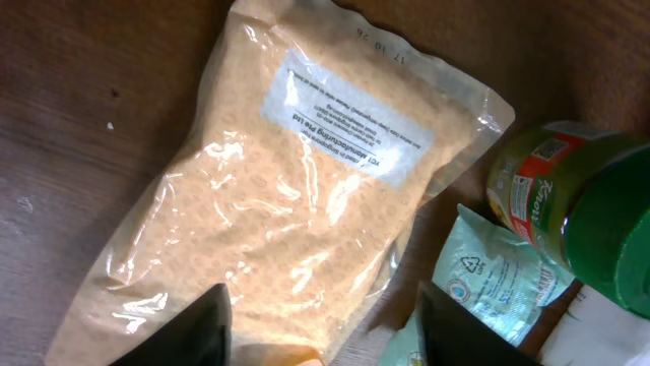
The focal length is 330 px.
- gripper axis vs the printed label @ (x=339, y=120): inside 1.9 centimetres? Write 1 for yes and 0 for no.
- 0
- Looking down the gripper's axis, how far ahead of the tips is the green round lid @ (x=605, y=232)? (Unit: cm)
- Approx. 2.7 centimetres.
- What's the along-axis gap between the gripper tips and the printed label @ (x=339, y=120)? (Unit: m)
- Around 0.075 metres to go.
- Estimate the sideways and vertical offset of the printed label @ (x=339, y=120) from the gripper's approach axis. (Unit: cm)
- Shift 0.7 centimetres right and 3.2 centimetres up.
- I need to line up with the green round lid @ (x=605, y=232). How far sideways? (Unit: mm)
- My estimate is 101 millimetres right.
